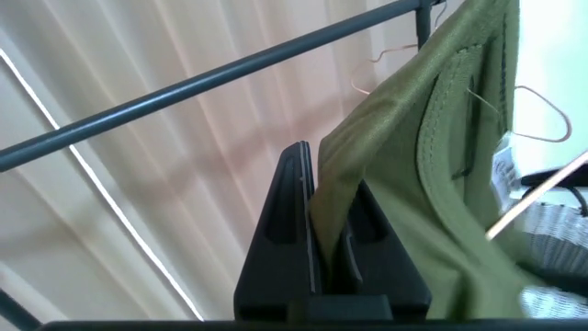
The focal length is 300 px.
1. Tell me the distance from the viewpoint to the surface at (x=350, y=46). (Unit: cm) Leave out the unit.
75.6
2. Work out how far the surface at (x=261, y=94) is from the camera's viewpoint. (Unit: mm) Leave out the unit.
704
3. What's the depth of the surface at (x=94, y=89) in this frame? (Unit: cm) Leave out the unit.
56.2
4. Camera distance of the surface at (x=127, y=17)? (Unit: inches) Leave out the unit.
20.1
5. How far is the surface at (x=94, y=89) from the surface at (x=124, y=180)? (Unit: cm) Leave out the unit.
19.0
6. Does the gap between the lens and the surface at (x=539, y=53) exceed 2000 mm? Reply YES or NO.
NO
